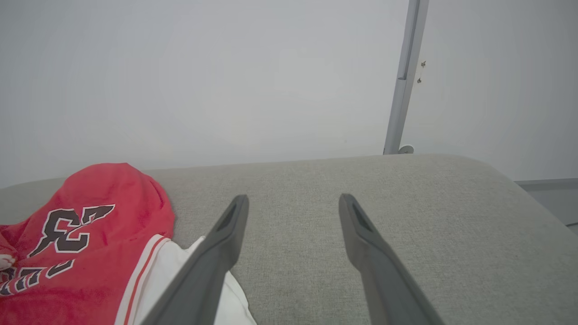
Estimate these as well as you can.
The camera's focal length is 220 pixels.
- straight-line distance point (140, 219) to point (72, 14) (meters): 0.471
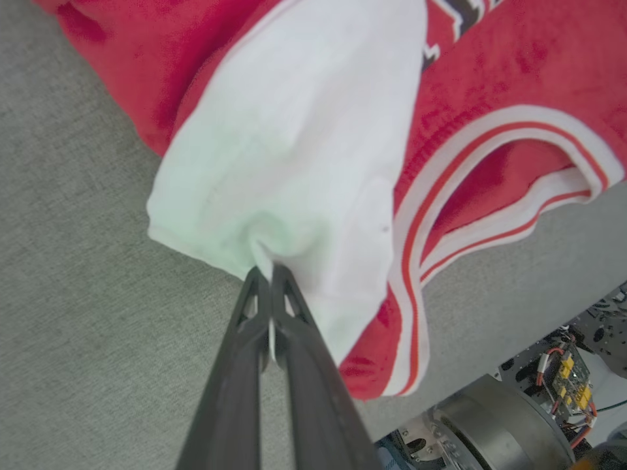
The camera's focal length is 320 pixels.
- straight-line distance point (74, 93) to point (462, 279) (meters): 0.216
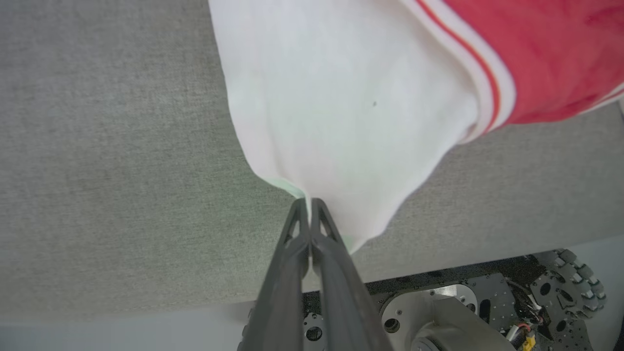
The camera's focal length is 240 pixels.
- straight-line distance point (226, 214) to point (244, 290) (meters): 0.057
